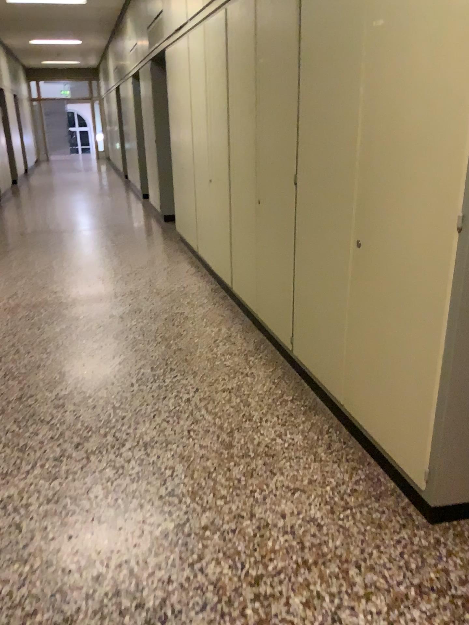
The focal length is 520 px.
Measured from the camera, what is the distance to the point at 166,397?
2889mm

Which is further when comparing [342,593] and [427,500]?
[427,500]

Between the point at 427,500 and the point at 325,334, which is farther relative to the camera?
the point at 325,334

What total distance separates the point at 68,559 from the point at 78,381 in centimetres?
137

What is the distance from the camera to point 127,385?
3.03 meters

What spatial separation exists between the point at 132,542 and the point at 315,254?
1.53 m

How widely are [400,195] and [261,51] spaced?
168cm

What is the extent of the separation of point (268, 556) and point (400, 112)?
5.27ft

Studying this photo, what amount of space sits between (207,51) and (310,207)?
7.42ft

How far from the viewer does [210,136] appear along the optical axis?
423 cm

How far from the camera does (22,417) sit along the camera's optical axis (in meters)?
2.74

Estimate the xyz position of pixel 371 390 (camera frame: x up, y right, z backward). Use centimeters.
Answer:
(-36, 58, -217)

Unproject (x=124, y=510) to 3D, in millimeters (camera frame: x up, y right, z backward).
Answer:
(-817, -435, -2068)

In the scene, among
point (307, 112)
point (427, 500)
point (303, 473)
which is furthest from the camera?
point (307, 112)

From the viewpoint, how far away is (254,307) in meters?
3.66

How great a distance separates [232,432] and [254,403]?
29 cm

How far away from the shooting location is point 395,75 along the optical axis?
1.78 m

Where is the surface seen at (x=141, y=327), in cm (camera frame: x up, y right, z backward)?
(-16, -68, -384)

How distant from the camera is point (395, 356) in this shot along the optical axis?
6.42 ft

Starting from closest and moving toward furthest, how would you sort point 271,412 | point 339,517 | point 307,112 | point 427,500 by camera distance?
point 427,500
point 339,517
point 307,112
point 271,412

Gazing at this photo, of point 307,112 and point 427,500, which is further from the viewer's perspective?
point 307,112

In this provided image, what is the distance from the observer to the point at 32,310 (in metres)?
4.23

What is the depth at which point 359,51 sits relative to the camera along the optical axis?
2018mm
